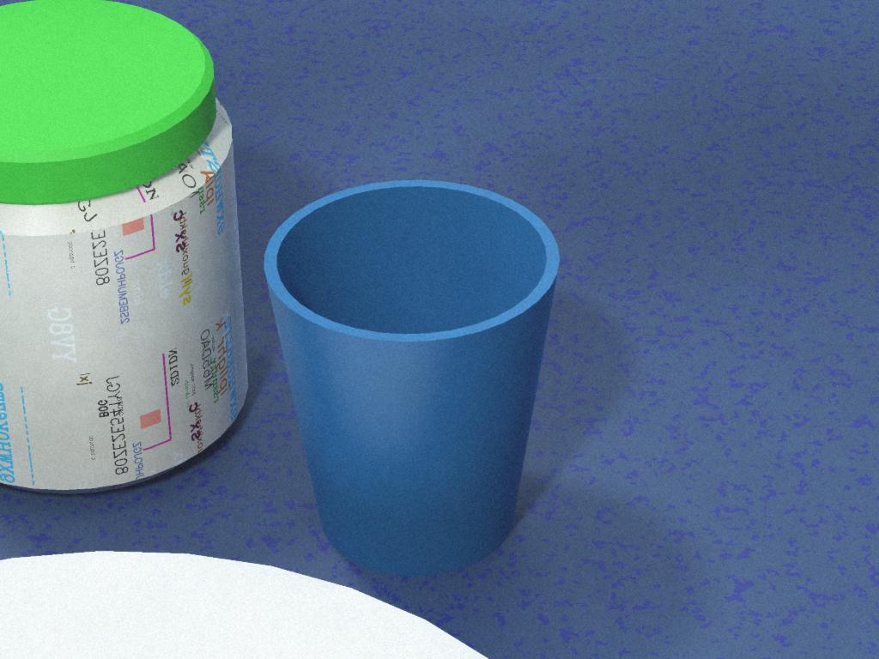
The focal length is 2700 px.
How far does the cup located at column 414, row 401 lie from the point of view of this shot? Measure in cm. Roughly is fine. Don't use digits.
Sixty-two centimetres.
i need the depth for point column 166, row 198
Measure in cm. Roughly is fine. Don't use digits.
Sixty-five centimetres.
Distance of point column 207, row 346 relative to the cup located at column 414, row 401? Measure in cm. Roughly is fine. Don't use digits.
Eight centimetres.
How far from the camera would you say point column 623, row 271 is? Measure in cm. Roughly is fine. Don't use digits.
Seventy-seven centimetres.
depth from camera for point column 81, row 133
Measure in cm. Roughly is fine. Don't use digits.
Sixty-four centimetres.
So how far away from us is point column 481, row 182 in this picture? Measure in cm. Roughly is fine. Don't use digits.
Eighty-one centimetres.
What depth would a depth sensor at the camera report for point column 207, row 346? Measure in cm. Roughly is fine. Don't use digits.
Sixty-eight centimetres.
